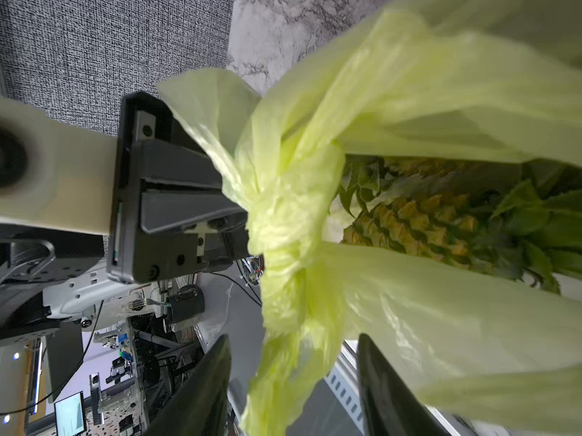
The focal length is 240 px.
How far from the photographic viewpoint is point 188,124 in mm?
89

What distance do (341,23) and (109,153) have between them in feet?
1.05

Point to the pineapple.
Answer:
[425, 222]

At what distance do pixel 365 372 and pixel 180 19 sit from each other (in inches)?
27.54

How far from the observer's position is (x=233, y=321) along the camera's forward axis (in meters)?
0.65

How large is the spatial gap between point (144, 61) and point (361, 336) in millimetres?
670

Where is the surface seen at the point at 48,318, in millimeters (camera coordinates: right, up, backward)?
(-354, -137, -365)

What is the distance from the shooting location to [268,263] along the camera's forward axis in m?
0.08

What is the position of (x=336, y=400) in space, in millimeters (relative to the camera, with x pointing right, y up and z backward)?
(70, -261, -381)

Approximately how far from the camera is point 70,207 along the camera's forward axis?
11.4 cm

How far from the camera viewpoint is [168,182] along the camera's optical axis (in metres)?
0.13

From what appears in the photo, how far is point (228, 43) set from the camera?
1.822 ft

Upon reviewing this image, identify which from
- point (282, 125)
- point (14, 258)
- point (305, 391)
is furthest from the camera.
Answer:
point (14, 258)

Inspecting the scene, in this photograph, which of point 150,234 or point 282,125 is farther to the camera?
point 150,234

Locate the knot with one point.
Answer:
[278, 227]

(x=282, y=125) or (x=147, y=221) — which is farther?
(x=147, y=221)

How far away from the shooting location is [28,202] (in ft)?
0.27

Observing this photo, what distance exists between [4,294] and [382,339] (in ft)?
1.14

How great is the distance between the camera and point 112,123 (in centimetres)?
55.0
